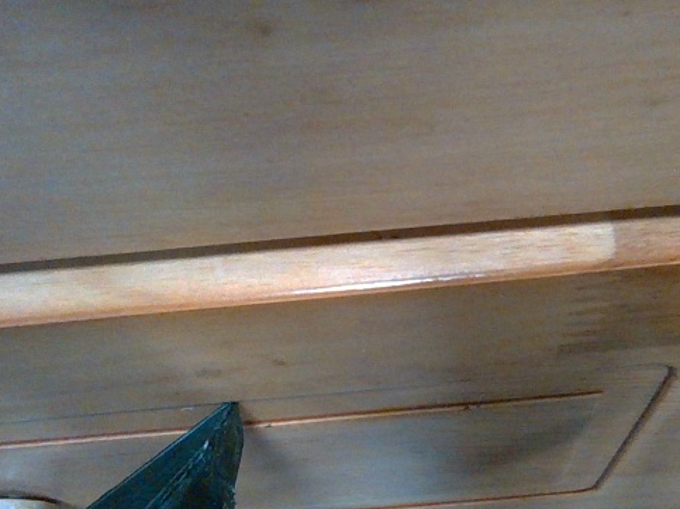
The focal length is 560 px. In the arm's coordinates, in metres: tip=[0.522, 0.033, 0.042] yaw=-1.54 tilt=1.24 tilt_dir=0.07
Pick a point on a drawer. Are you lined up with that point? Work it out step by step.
Drawer: at (428, 437)
Spot straight below the gripper: (458, 413)
Error right in the image ~ -0.007 m
Error up in the image ~ 0.002 m
Image right, in the arm's axes = (cos(yaw), sin(yaw)) = (cos(-1.54), sin(-1.54)) = (0.031, -1.000)
Image up, in the arm's axes = (-sin(yaw), cos(yaw)) = (1.000, 0.031)
Move = error right * image right + error up * image up = -0.007 * (0.031, -1.000) + 0.002 * (1.000, 0.031) = (0.002, 0.007) m
Goal = tip + move = (0.522, 0.033) + (0.002, 0.007) = (0.524, 0.040) m
Distance to move = sqrt(0.002**2 + 0.007**2) = 0.007 m
Lined up (within 0.02 m)? 0.007 < 0.02, so yes
